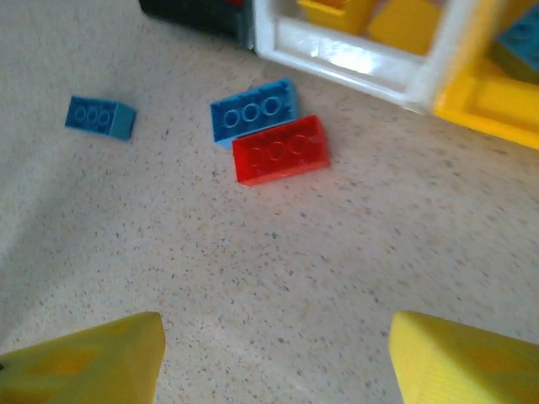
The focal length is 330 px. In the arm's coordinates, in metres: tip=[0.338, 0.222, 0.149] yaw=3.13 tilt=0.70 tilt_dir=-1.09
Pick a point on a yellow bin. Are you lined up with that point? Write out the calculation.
Yellow bin: at (347, 16)
Going straight down, the gripper lands at: (351, 283)
Error right in the image ≈ 0.013 m
Error up in the image ≈ 0.159 m
Image right, in the arm's axes = (cos(yaw), sin(yaw)) = (cos(3.13), sin(3.13)) = (-1.000, 0.012)
Image up, in the arm's axes = (-sin(yaw), cos(yaw)) = (-0.012, -1.000)
Move = error right × image right + error up × image up = 0.013 × (-1.000, 0.012) + 0.159 × (-0.012, -1.000) = (-0.015, -0.159) m
New position = tip + move = (0.338, 0.222) + (-0.015, -0.159) = (0.323, 0.063) m
Length of the move = √((-0.015)² + (-0.159)²) = 0.160 m
Lined up (within 0.02 m)? 0.160 ≥ 0.02, so no
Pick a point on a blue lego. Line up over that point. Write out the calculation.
Blue lego: at (102, 117)
Going straight down, the gripper lands at: (351, 283)
Error right in the image ≈ -0.211 m
Error up in the image ≈ 0.145 m
Image right, in the arm's axes = (cos(yaw), sin(yaw)) = (cos(3.13), sin(3.13)) = (-1.000, 0.012)
Image up, in the arm's axes = (-sin(yaw), cos(yaw)) = (-0.012, -1.000)
Move = error right × image right + error up × image up = -0.211 × (-1.000, 0.012) + 0.145 × (-0.012, -1.000) = (0.209, -0.148) m
New position = tip + move = (0.338, 0.222) + (0.209, -0.148) = (0.547, 0.074) m
Length of the move = √(0.209² + (-0.148)²) = 0.256 m
Lined up already (within 0.02 m)? 0.256 ≥ 0.02, so no
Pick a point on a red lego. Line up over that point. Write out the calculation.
Red lego: at (289, 149)
Going straight down, the gripper lands at: (351, 283)
Error right in the image ≈ -0.032 m
Error up in the image ≈ 0.090 m
Image right, in the arm's axes = (cos(yaw), sin(yaw)) = (cos(3.13), sin(3.13)) = (-1.000, 0.012)
Image up, in the arm's axes = (-sin(yaw), cos(yaw)) = (-0.012, -1.000)
Move = error right × image right + error up × image up = -0.032 × (-1.000, 0.012) + 0.090 × (-0.012, -1.000) = (0.031, -0.090) m
New position = tip + move = (0.338, 0.222) + (0.031, -0.090) = (0.369, 0.132) m
Length of the move = √(0.031² + (-0.090)²) = 0.095 m
Lined up already (within 0.02 m)? 0.095 ≥ 0.02, so no
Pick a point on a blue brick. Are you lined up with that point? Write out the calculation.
Blue brick: at (261, 108)
Going straight down, the gripper lands at: (351, 283)
Error right in the image ≈ -0.052 m
Error up in the image ≈ 0.122 m
Image right, in the arm's axes = (cos(yaw), sin(yaw)) = (cos(3.13), sin(3.13)) = (-1.000, 0.012)
Image up, in the arm's axes = (-sin(yaw), cos(yaw)) = (-0.012, -1.000)
Move = error right × image right + error up × image up = -0.052 × (-1.000, 0.012) + 0.122 × (-0.012, -1.000) = (0.051, -0.123) m
New position = tip + move = (0.338, 0.222) + (0.051, -0.123) = (0.389, 0.099) m
Length of the move = √(0.051² + (-0.123)²) = 0.133 m
Lined up (within 0.02 m)? 0.133 ≥ 0.02, so no
